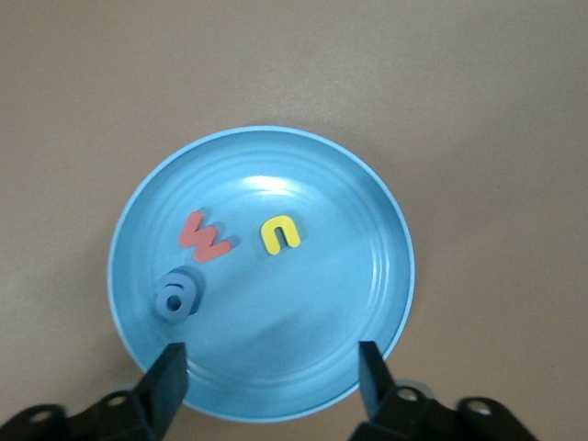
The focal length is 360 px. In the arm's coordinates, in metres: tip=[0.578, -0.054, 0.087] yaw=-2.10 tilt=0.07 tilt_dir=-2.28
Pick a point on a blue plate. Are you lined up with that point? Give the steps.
Blue plate: pixel (274, 331)
Where the gripper would land: (271, 291)
Error right in the picture ≈ 0.002 m
Error up in the picture ≈ -0.029 m
Picture right, in the arm's axes = (cos(yaw), sin(yaw)) = (cos(-2.10), sin(-2.10)) = (-0.505, -0.863)
Picture up, in the arm's axes = (-sin(yaw), cos(yaw)) = (0.863, -0.505)
Move = error right × picture right + error up × picture up = 0.002 × (-0.505, -0.863) + (-0.029) × (0.863, -0.505) = (-0.026, 0.013) m
New position = tip + move = (0.578, -0.054) + (-0.026, 0.013) = (0.552, -0.041) m
Length of the move = √((-0.026)² + 0.013²) = 0.029 m
Lined up (within 0.02 m)? 0.029 ≥ 0.02, so no
